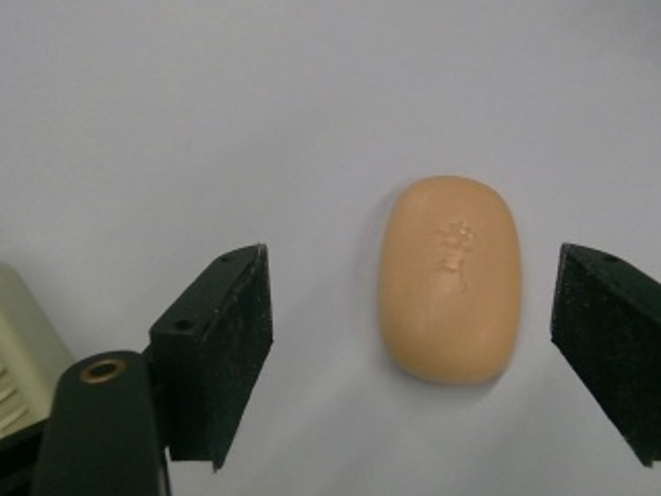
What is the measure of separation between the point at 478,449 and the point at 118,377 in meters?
0.14

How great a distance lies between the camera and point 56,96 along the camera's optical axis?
0.26 metres

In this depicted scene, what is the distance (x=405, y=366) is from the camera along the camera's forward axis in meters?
0.17

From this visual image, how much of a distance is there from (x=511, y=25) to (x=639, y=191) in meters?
0.13

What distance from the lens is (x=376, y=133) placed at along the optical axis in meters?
0.24

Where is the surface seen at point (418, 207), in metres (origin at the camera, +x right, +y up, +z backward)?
(0.037, 0.017, -0.186)

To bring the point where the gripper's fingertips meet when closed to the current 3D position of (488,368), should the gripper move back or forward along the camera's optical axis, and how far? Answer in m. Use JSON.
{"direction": "forward", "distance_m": 0.051}

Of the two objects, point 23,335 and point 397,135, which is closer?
point 23,335

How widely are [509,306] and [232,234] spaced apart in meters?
0.13

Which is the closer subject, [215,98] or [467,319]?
[467,319]

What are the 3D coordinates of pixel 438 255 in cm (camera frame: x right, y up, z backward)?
(4.3, -0.3, -17.4)

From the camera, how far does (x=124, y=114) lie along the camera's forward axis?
0.825 ft

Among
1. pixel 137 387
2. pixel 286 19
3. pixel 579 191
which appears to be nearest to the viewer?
pixel 137 387

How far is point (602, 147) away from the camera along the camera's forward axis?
0.732ft

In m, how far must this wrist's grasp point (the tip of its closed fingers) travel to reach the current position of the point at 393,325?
0.06

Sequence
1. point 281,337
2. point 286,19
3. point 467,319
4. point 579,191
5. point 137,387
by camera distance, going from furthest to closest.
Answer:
point 286,19
point 579,191
point 281,337
point 467,319
point 137,387

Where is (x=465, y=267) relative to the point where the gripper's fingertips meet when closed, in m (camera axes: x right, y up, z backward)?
(0.034, -0.001, -0.060)

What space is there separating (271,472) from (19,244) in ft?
0.51

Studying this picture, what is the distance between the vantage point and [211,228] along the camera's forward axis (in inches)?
8.44

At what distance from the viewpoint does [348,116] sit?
242 mm

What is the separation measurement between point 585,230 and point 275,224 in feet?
0.48

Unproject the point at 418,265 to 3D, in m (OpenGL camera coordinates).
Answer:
(0.035, -0.007, -0.174)

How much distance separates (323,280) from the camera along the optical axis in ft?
0.65

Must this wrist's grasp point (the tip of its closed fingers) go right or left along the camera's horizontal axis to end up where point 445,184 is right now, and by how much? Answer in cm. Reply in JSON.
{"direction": "right", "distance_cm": 3.1}

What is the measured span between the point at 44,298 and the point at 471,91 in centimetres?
23.6

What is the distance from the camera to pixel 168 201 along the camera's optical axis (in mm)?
223

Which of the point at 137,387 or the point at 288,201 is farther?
the point at 288,201
